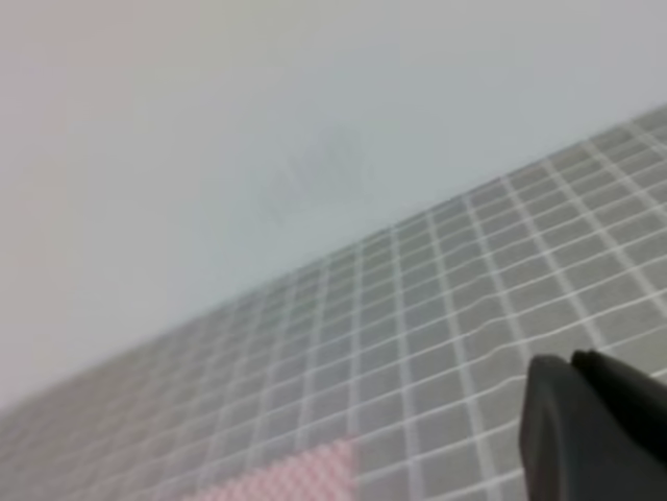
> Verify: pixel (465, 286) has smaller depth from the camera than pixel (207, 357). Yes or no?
yes
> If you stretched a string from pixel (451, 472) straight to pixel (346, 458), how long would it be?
8.1 centimetres
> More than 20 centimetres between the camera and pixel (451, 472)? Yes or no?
yes
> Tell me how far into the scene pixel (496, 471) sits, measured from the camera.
35.1 centimetres
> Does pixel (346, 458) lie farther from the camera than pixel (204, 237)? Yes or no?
no
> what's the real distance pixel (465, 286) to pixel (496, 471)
20.4 centimetres
